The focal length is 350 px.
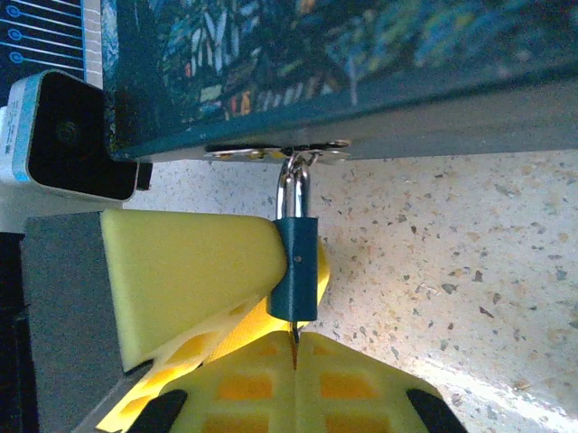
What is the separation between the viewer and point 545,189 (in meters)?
0.087

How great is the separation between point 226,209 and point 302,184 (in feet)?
0.432

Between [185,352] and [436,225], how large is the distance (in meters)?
0.081

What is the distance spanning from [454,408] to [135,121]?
0.415ft

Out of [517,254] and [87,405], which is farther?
[517,254]

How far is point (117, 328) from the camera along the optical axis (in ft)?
0.215

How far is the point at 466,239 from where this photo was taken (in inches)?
4.04

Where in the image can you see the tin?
(361, 73)

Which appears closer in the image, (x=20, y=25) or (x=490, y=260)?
(x=490, y=260)

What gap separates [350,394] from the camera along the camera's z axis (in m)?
0.074

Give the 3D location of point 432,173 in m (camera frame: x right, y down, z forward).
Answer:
(0.044, -0.015, 0.110)

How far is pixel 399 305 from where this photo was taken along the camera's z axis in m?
0.122

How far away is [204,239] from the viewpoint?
0.077 m

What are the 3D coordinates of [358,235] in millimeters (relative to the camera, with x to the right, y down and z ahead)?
(26, 6, 135)

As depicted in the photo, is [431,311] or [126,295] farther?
[431,311]

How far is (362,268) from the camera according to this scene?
5.28 inches

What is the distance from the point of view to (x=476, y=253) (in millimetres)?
101

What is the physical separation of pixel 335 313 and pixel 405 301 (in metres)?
0.035
